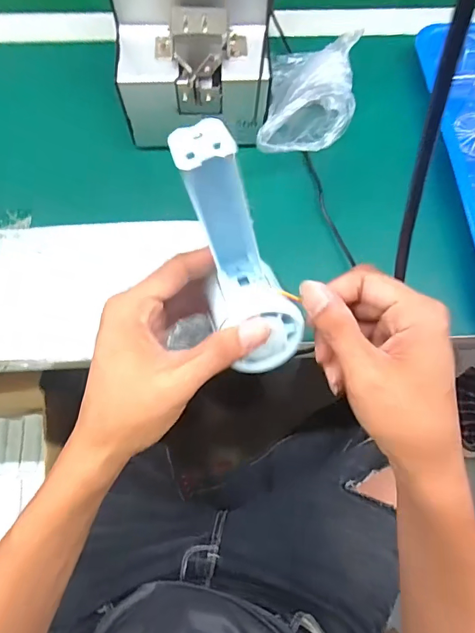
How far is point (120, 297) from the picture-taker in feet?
0.801

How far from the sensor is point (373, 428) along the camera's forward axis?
9.34 inches

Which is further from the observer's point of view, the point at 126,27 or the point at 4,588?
the point at 126,27

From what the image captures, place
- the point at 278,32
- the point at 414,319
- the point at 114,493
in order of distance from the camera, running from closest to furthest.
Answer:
the point at 414,319, the point at 278,32, the point at 114,493

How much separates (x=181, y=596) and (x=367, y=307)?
334mm

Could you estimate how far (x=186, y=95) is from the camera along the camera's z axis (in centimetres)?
33.7

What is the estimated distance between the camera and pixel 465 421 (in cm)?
97.6

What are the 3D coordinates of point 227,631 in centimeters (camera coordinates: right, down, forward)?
(-0.9, 28.1, 36.5)

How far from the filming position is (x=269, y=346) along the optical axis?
0.265m

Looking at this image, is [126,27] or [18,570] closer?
[18,570]

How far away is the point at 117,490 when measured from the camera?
55.1 centimetres

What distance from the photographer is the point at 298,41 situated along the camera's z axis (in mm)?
433

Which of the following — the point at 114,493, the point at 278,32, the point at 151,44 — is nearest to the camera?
the point at 151,44

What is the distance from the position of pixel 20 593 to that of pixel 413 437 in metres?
0.257

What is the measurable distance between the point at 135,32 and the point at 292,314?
0.889 ft

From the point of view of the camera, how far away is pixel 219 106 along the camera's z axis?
1.145 ft

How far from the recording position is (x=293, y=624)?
0.402 metres

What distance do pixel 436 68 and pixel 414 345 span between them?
13.16 inches

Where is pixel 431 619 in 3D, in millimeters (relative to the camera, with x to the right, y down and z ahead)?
(131, 204, 275)

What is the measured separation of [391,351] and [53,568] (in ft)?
0.824

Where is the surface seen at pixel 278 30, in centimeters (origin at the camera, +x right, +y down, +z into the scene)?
(4.3, -29.9, 42.9)

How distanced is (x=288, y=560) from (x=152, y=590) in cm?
16.4

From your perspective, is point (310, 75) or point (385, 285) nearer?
point (385, 285)
